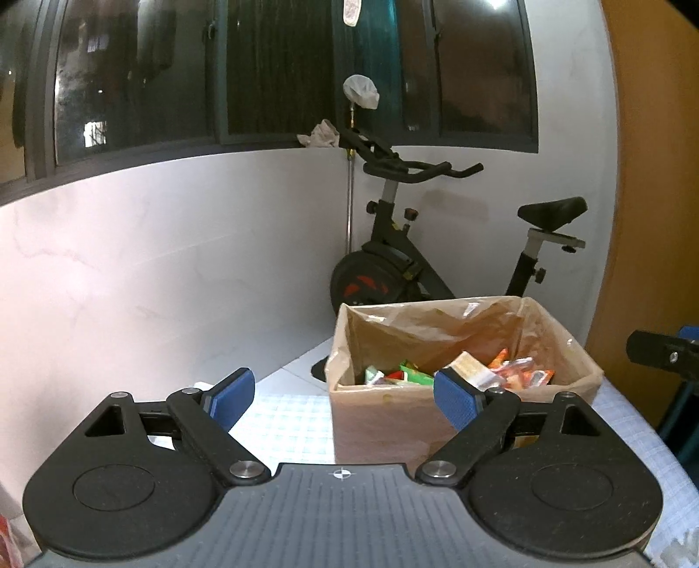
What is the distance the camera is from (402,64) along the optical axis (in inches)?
53.53

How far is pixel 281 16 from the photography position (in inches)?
44.27

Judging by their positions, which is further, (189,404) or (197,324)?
(197,324)

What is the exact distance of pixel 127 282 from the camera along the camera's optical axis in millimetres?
819

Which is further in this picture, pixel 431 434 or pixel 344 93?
pixel 344 93

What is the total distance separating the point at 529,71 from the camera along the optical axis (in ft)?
2.99

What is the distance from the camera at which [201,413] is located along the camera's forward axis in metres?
0.08

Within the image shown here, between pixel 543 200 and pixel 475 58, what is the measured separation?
0.70 metres

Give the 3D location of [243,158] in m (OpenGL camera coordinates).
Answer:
(-0.378, 0.489, -1.073)

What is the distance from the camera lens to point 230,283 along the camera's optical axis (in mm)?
1141

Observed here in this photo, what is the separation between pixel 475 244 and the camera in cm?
128.4

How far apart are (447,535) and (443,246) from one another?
1432 mm

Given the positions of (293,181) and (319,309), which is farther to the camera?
(319,309)

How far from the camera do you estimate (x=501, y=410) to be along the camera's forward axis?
0.08 metres

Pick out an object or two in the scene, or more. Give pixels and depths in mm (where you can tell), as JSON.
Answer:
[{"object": "white checked cloth", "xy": [284, 419], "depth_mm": 540}, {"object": "orange wooden panel", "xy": [655, 218]}, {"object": "cardboard box", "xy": [393, 419], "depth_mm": 273}, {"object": "black exercise bike", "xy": [419, 261], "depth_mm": 1196}]

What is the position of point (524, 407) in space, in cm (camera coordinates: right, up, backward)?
(5.4, -3.5, -8.4)

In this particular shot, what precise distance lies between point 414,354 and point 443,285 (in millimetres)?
769

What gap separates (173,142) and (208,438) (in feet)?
3.96
